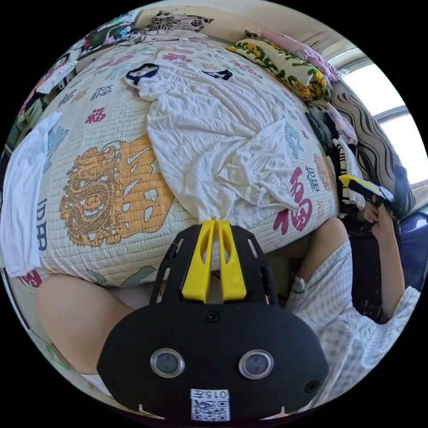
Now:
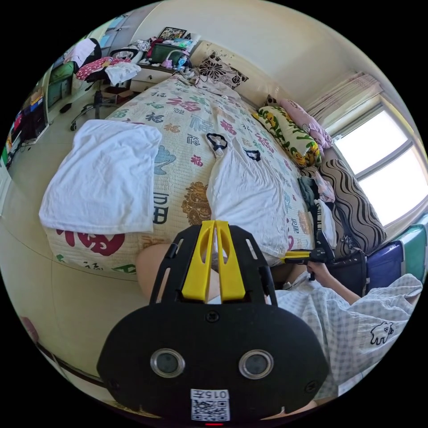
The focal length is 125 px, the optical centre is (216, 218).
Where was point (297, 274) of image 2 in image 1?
[317, 262]
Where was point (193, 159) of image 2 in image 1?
[90, 117]
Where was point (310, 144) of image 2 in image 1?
[312, 71]
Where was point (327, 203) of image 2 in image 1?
[349, 145]
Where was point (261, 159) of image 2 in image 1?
[237, 78]
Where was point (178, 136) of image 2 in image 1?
[81, 100]
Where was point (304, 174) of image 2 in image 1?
[312, 108]
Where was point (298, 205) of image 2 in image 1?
[312, 146]
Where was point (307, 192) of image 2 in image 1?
[321, 129]
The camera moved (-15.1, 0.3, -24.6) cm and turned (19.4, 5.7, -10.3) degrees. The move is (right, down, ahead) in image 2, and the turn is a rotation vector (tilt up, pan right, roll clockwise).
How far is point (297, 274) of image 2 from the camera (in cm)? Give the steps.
In image 1: (317, 262)
Lens distortion: too large to triangulate
Depth ≈ 48.6 cm
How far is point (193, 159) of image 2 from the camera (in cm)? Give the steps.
In image 1: (90, 117)
Lens distortion: too large to triangulate
Depth ≈ 40.5 cm
